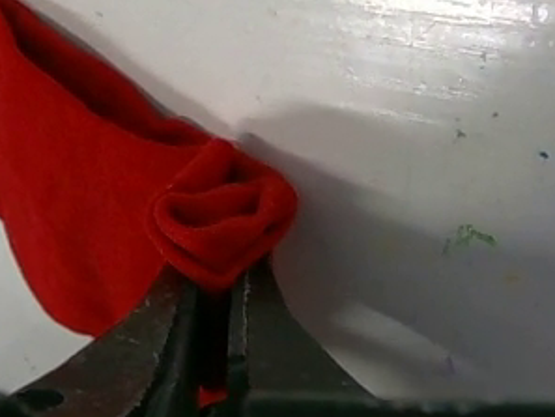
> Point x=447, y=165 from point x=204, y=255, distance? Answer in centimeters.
Somewhere around 4.4 centimeters.
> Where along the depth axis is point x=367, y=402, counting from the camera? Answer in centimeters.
It's 3.5 centimeters away.
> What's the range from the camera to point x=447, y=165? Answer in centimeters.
That's 11.8 centimeters.
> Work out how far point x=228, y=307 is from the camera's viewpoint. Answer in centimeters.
It's 10.8 centimeters away.
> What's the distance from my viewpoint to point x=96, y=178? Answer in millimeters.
Approximately 171 millimeters.
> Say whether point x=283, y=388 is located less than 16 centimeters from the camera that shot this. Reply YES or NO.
YES
